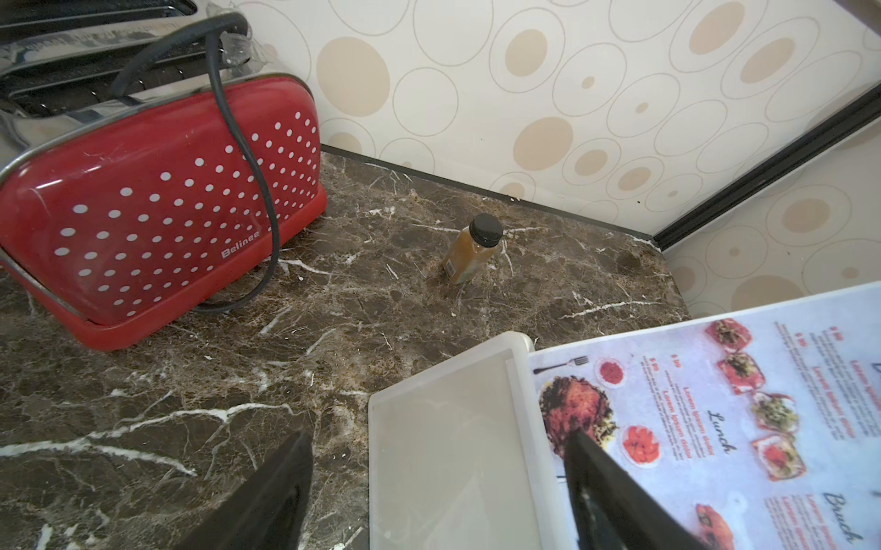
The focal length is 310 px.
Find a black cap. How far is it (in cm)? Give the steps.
Pixel: (484, 228)
Opposite edges: (472, 221), (500, 239)
Apparent size = sqrt((500 - 472)^2 + (239 - 221)^2) = 33 px
True size ≈ 4.1 cm
Depth = focal length * true size / apparent size = 310 * 4.1 / 33 = 38.5 cm
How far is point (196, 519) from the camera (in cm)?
25.8
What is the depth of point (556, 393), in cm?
18.0
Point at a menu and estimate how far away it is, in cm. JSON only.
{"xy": [732, 407], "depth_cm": 15.0}
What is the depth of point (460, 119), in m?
0.514
